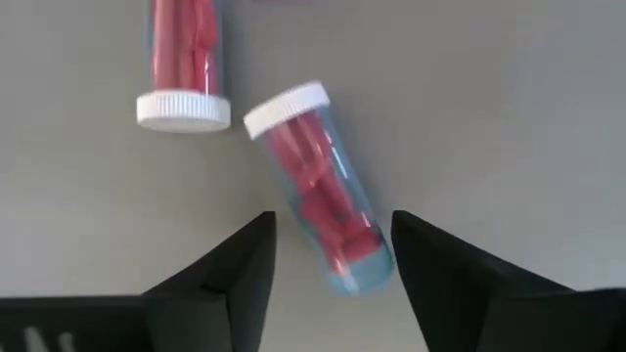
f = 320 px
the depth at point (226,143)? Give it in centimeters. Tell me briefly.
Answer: Roughly 11.2 cm.
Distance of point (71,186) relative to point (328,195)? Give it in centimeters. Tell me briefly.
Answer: Estimated: 8.7 cm.
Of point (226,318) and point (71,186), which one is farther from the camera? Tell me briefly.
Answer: Probably point (71,186).
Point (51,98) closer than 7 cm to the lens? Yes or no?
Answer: No
